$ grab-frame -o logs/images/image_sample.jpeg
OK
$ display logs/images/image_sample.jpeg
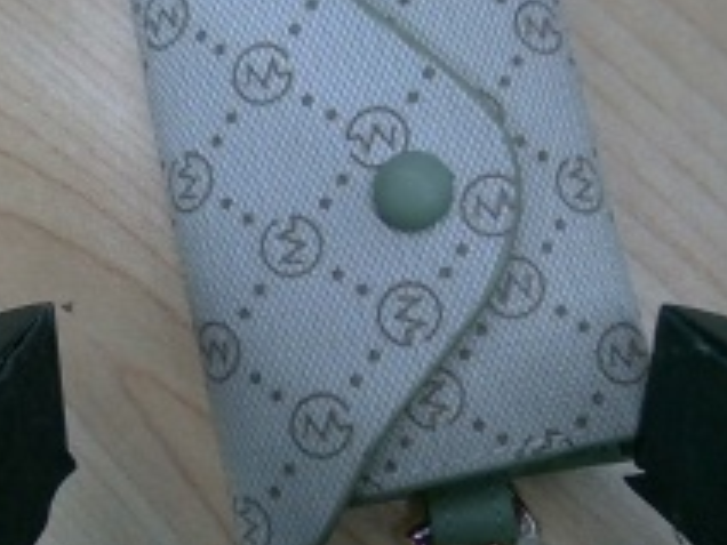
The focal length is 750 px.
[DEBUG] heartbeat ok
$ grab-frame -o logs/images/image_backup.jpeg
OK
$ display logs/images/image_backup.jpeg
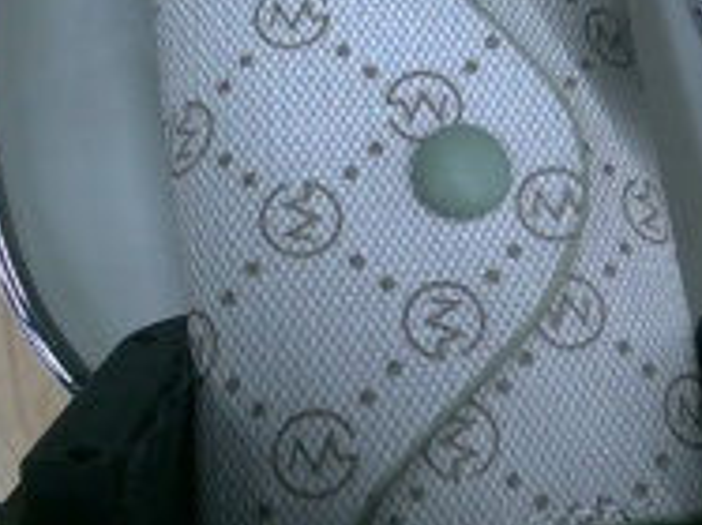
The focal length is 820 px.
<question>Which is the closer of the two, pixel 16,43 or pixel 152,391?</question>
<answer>pixel 152,391</answer>
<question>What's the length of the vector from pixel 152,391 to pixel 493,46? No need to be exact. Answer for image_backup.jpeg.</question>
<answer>2 inches</answer>
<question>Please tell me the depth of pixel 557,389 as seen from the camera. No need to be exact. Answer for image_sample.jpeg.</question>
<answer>4 inches</answer>
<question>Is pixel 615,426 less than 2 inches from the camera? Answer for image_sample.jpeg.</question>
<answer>nope</answer>
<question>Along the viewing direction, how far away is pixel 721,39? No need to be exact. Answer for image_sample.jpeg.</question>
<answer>5 inches</answer>
